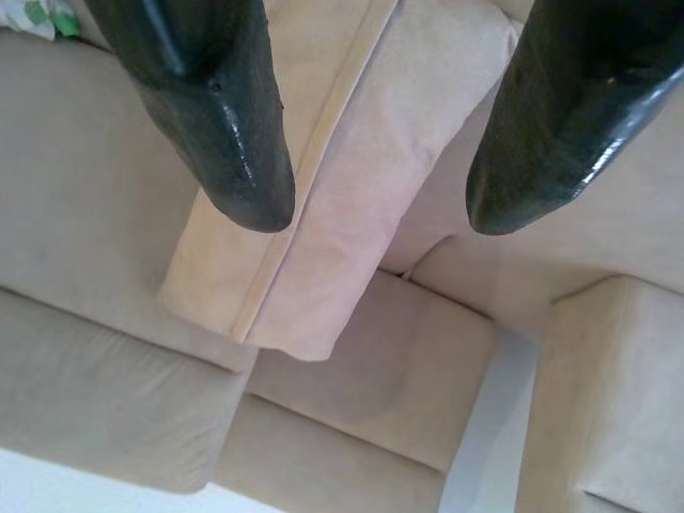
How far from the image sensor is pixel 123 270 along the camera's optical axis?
2.155 ft

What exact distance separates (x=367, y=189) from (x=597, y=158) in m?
0.439

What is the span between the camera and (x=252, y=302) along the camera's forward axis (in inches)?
22.51

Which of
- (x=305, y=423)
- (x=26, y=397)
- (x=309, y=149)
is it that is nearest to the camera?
(x=309, y=149)

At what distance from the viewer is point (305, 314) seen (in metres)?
0.589

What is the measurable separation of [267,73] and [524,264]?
0.909 metres

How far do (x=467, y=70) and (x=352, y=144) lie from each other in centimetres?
13.9

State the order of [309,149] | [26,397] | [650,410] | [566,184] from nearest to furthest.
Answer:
[566,184]
[309,149]
[26,397]
[650,410]

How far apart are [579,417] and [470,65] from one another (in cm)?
70.0

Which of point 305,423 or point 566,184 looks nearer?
point 566,184

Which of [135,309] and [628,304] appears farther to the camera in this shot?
[628,304]

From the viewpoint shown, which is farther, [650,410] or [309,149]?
[650,410]

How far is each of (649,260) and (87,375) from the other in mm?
974

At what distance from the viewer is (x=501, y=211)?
8.9cm

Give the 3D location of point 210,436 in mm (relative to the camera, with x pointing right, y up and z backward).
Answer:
(-205, -263, -659)

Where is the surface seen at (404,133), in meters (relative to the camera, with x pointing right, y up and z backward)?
(0.066, 0.142, -0.466)

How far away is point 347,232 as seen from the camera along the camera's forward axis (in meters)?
0.527

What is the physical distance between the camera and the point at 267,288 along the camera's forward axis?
0.559 m

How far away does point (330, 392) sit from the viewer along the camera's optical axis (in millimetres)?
1024

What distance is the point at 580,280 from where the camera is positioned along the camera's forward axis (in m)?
0.886

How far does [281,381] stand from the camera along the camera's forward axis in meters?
1.014

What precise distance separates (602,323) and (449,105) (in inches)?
24.47

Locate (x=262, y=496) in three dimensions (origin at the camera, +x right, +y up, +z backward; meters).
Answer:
(-0.181, -0.517, -0.959)
